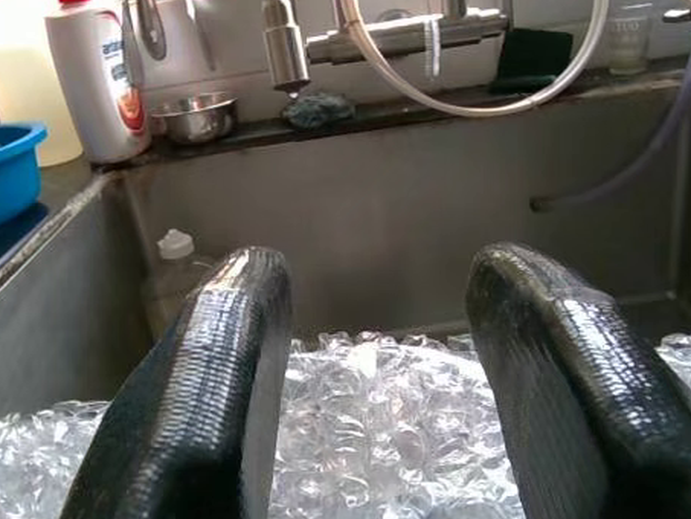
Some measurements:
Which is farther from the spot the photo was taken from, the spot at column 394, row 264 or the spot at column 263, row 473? the spot at column 394, row 264
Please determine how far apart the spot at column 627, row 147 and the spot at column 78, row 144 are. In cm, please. 51.3 cm
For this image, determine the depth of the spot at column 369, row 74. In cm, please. 55.1 cm
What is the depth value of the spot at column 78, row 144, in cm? 56.3 cm
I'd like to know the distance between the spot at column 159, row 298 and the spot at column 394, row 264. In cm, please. 22.6 cm
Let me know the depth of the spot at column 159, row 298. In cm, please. 54.3 cm
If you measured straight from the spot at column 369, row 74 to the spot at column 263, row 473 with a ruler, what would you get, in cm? 51.7 cm
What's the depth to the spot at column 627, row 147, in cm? 55.3 cm
